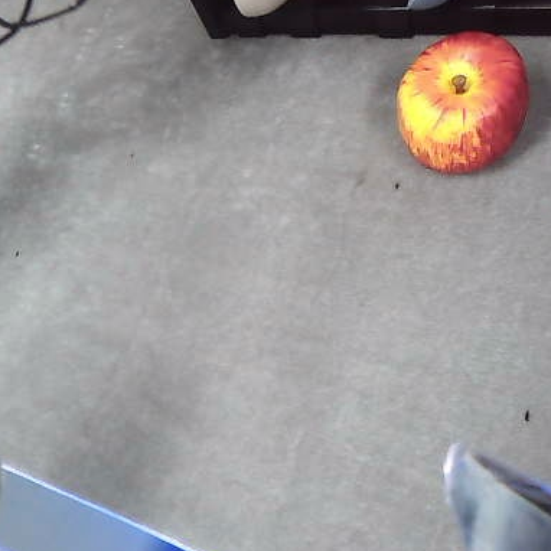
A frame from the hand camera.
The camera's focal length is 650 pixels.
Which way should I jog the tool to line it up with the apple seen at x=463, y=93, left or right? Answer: Right
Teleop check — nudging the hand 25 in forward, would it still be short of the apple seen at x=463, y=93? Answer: No
